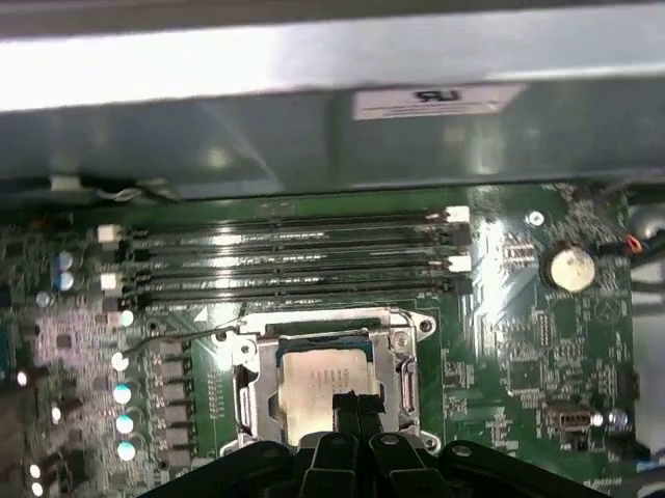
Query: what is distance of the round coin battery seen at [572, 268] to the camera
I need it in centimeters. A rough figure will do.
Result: 18 cm.
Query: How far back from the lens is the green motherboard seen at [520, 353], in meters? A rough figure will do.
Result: 0.19 m.
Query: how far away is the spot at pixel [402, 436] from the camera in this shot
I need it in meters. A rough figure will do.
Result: 0.12 m.
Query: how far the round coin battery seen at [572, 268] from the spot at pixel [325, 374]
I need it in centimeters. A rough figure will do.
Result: 12 cm.
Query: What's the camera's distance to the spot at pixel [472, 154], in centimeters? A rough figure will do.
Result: 13 cm.
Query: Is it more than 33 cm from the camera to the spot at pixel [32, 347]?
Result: No.
